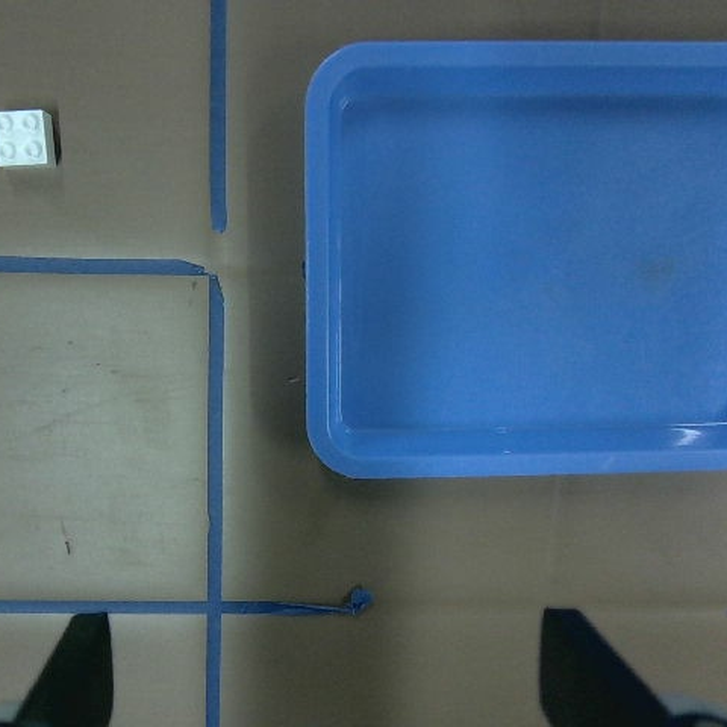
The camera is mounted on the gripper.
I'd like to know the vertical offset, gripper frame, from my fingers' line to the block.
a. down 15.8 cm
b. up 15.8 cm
b.
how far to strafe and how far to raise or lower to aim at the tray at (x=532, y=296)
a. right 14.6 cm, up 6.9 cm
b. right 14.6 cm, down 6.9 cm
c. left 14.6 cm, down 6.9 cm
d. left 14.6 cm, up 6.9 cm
a.
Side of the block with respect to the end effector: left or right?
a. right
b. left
b.
